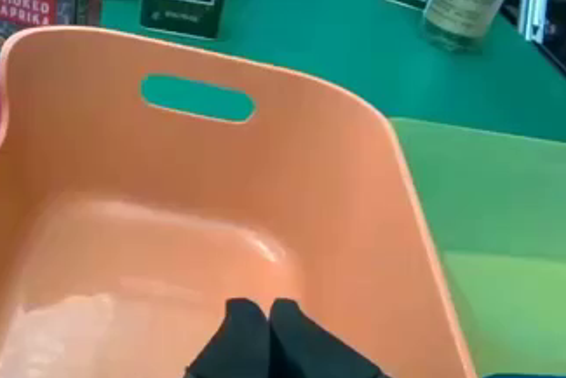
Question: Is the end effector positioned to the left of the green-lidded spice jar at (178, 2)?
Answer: no

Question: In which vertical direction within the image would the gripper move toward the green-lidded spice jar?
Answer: up

